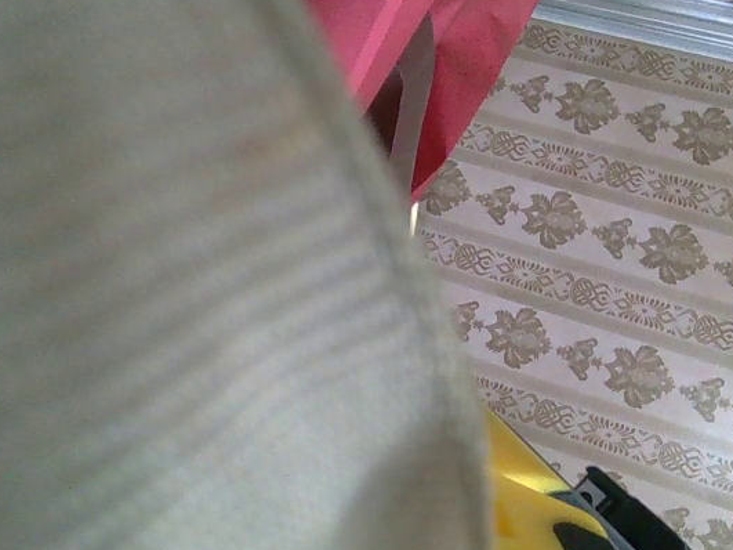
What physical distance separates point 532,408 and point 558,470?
0.07m

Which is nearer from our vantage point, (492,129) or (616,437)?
(616,437)

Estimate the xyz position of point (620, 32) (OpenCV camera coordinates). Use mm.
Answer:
(299, -285, 620)

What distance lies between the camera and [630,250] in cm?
59.4

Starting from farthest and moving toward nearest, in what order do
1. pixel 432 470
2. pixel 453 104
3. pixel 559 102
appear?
pixel 559 102
pixel 453 104
pixel 432 470

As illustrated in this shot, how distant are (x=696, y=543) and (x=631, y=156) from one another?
418 millimetres

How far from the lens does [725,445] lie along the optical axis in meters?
0.55

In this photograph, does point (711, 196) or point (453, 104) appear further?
point (711, 196)

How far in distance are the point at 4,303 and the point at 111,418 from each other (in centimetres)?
1.3

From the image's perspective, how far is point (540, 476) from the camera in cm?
9.8

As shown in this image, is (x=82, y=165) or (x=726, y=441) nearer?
(x=82, y=165)

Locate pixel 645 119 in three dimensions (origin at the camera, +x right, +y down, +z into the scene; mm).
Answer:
(321, -179, 609)

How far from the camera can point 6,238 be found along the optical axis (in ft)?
0.14

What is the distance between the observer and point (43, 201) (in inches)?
1.74

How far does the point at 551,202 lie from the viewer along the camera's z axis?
614mm

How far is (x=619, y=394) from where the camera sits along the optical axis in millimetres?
578

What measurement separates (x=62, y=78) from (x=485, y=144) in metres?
0.63

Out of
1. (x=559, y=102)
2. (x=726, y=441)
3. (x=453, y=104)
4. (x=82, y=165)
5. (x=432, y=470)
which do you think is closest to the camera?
(x=82, y=165)

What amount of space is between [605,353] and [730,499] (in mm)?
189

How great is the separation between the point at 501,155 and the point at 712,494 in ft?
1.40

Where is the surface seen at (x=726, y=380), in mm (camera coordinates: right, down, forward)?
(382, 112, 562)

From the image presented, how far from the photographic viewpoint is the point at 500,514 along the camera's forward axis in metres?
0.07

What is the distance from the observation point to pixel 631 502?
148 millimetres
